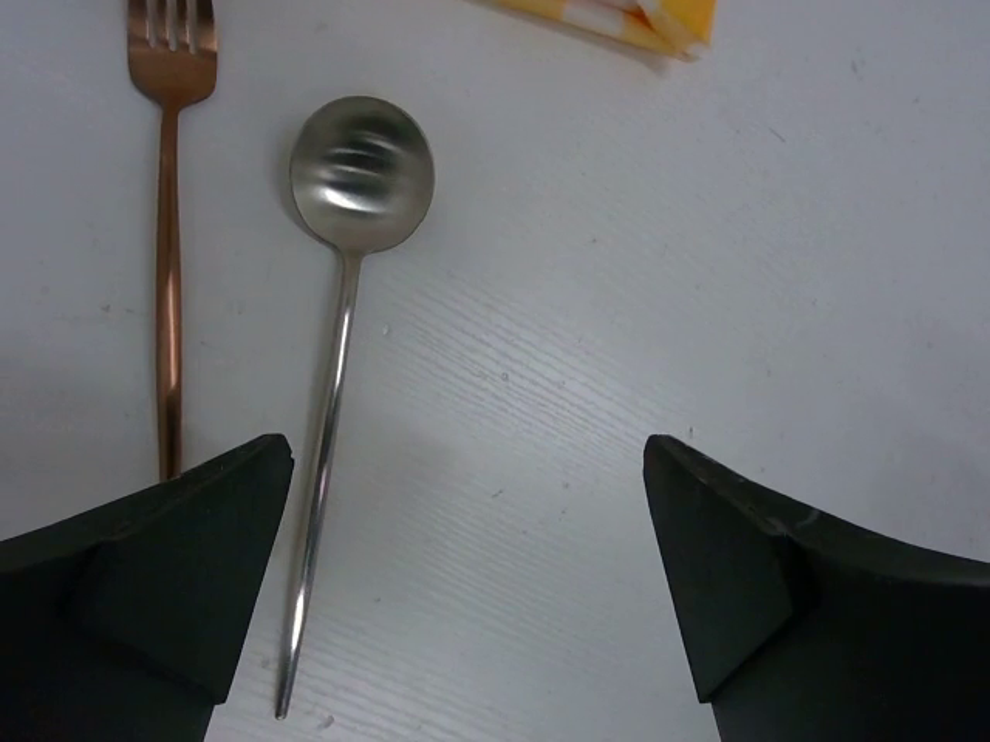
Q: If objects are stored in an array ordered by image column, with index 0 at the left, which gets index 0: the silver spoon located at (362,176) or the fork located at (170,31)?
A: the fork
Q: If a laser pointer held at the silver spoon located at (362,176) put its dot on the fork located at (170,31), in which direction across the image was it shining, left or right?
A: left
